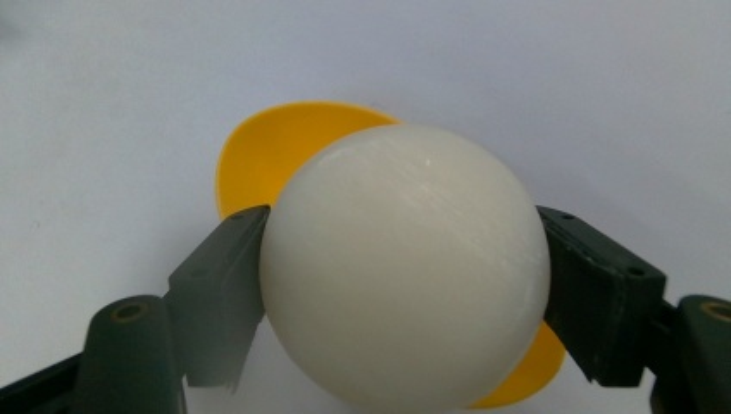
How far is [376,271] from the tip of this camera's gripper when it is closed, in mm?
39

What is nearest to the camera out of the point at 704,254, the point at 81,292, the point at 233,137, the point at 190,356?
the point at 190,356

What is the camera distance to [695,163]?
0.566 feet

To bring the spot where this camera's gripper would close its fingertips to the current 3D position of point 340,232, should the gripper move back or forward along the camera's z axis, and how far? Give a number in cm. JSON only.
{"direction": "back", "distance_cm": 3.6}

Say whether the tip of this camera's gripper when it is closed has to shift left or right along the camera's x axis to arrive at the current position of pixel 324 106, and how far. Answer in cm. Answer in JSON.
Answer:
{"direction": "left", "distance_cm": 2.4}

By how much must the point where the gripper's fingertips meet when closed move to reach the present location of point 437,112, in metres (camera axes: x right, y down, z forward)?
(0.028, -0.055, 0.081)

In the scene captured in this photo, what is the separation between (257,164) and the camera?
14.7cm

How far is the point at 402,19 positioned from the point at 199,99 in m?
0.124

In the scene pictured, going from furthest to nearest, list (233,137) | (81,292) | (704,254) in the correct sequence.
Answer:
(81,292) > (704,254) > (233,137)

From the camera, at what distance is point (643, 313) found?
0.218ft

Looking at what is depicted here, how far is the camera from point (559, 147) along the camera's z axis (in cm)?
18.2

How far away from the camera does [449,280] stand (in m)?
0.073

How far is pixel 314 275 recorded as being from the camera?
0.253 feet

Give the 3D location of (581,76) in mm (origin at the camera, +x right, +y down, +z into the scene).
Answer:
(110, -66, 189)

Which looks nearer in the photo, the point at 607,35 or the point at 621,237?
the point at 621,237

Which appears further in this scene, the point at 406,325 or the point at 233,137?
the point at 233,137

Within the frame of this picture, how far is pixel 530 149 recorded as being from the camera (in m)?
0.183

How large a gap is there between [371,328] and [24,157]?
24.9 cm

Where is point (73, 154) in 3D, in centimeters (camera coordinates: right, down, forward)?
(-16.7, -3.0, 21.3)

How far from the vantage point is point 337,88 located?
0.669 feet

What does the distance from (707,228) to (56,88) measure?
35.5cm

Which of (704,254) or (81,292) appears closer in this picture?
(704,254)

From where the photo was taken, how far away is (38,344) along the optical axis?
18.5cm

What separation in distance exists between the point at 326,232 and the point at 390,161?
20 millimetres

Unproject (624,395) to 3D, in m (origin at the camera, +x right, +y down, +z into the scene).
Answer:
(0.106, 0.077, 0.152)

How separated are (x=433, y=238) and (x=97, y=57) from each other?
0.257m
